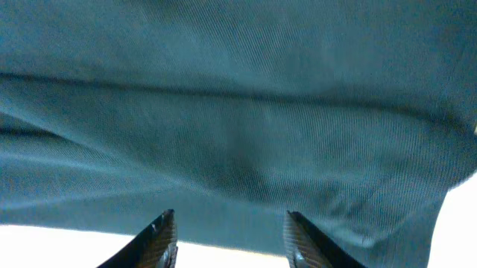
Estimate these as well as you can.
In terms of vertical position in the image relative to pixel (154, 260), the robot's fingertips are further up.
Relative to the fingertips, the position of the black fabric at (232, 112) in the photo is higher.
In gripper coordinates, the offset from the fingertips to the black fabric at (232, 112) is 2 mm left, 30 mm up and 43 mm forward.
